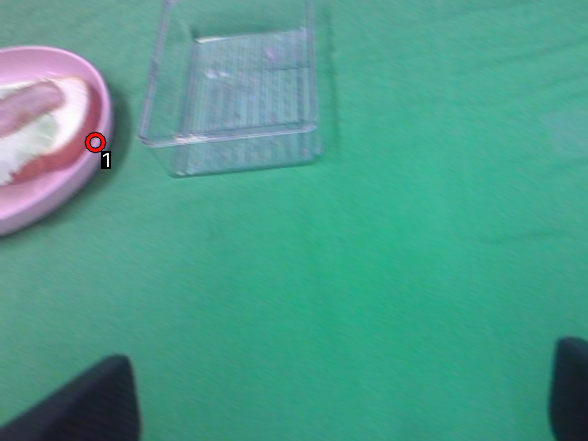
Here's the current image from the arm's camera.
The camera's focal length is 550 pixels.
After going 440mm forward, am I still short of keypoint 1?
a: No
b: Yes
a: No
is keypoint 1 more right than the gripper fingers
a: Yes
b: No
b: No
